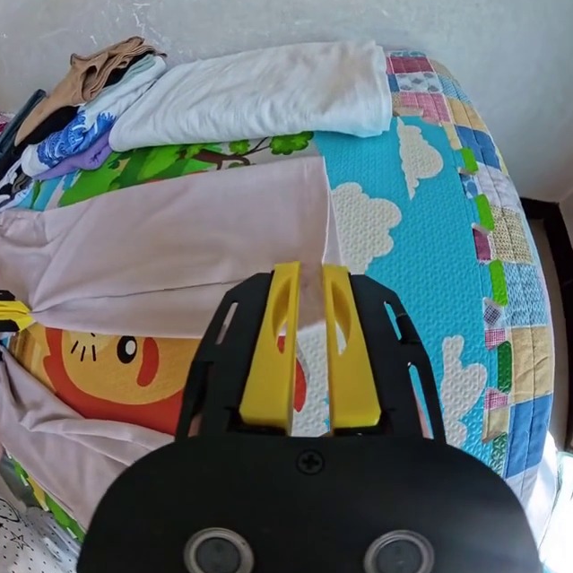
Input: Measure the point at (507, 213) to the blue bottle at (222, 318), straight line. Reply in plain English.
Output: This image doesn't seem to have a blue bottle in it.
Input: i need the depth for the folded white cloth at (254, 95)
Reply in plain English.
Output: Around 301mm.
